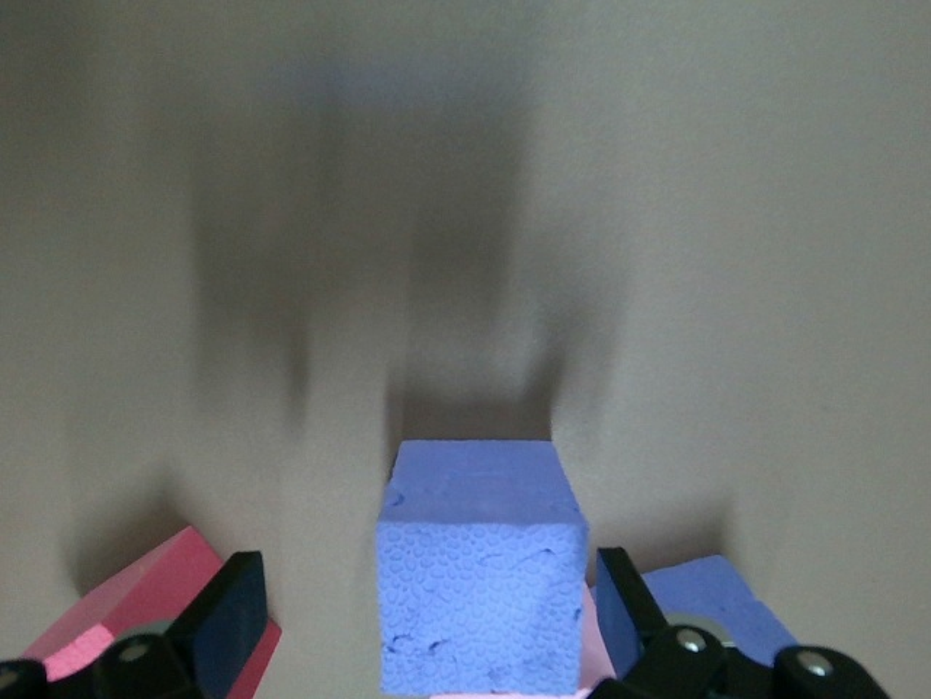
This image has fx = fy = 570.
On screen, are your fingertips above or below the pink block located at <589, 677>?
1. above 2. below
1. above
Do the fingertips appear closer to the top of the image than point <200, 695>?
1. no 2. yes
2. yes
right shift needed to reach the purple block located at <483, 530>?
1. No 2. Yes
2. Yes
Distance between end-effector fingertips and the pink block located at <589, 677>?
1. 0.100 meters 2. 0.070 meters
1. 0.100 meters
